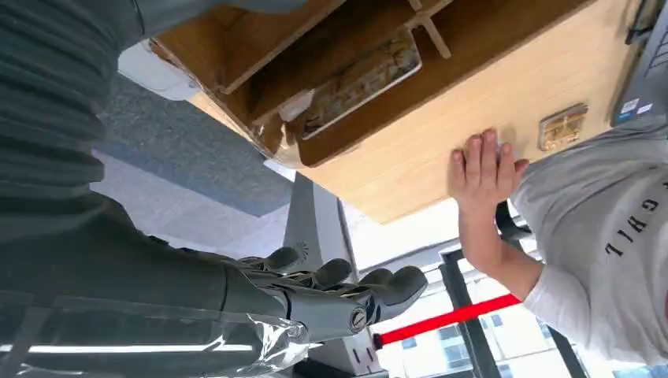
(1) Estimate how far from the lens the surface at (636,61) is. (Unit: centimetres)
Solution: 38.1
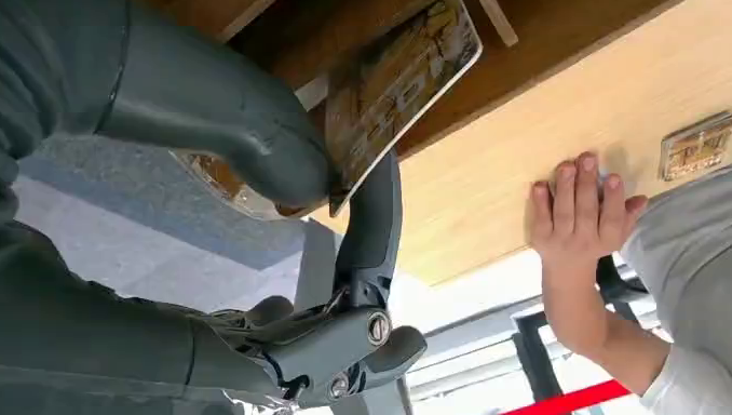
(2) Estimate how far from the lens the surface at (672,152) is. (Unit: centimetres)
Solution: 46.1
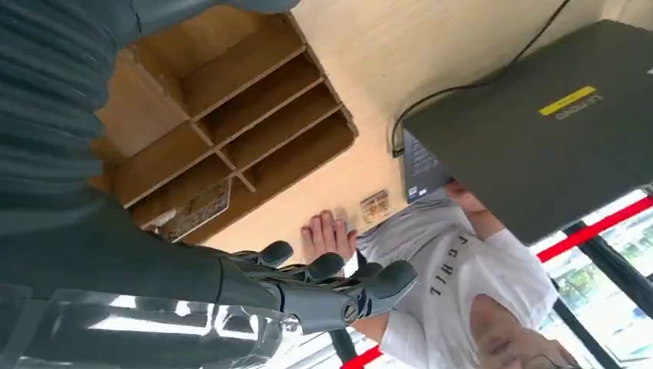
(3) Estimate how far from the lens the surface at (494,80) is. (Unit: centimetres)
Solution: 51.2
